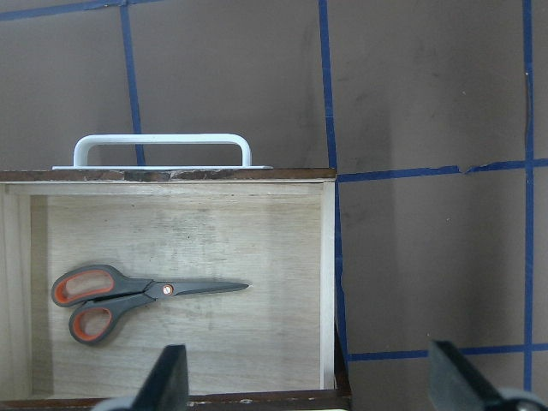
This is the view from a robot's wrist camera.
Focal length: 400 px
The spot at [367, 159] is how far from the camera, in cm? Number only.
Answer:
49.6
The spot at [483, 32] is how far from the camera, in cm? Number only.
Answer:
47.1
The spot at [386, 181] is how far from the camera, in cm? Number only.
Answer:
49.8
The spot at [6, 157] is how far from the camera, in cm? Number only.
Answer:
52.1
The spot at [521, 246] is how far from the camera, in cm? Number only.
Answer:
49.9
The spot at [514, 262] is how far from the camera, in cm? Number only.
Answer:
50.1
